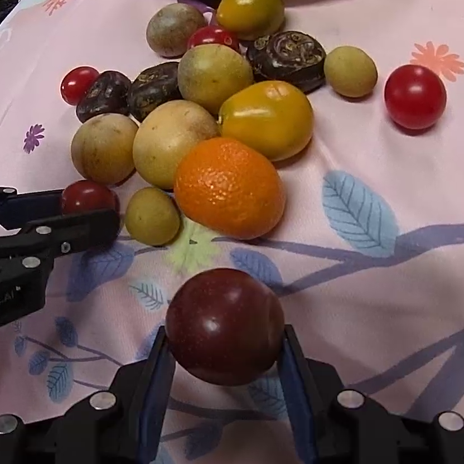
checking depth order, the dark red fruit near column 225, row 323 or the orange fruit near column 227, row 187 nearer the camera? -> dark red fruit
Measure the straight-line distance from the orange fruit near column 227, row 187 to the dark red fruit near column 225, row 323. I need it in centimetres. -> 5.2
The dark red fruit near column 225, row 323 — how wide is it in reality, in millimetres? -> 36
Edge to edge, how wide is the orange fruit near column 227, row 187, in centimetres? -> 4.6
